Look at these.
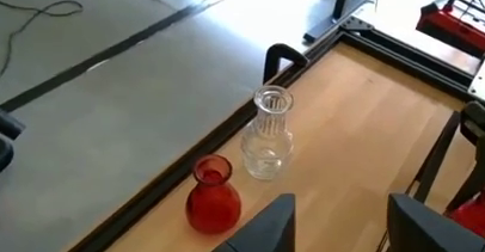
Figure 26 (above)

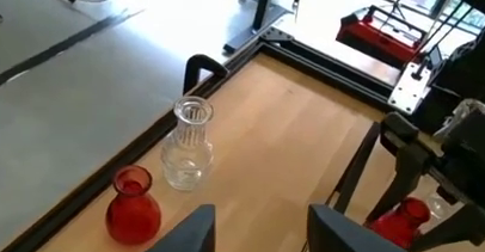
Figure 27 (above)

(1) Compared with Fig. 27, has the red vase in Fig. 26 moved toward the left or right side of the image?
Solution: right
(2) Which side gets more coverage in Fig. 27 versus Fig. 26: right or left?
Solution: right
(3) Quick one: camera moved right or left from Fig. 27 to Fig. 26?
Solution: left
